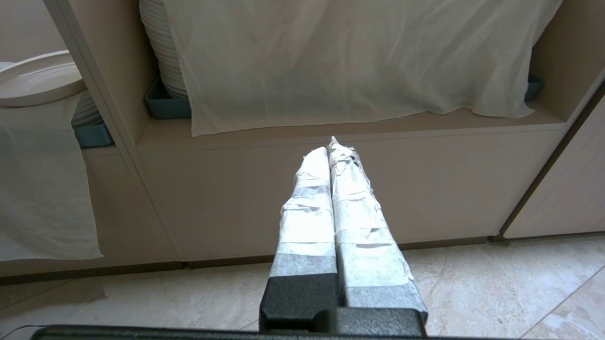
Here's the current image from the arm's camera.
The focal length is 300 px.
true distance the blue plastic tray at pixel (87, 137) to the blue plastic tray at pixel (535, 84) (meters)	0.856
